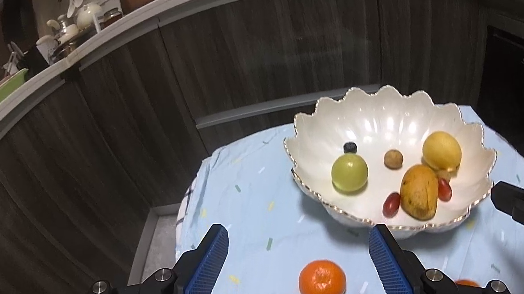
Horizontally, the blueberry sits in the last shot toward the right.
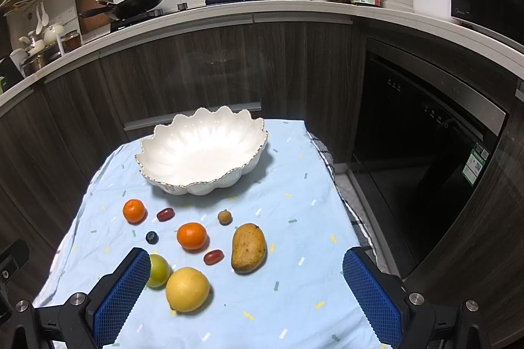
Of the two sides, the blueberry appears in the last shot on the left.
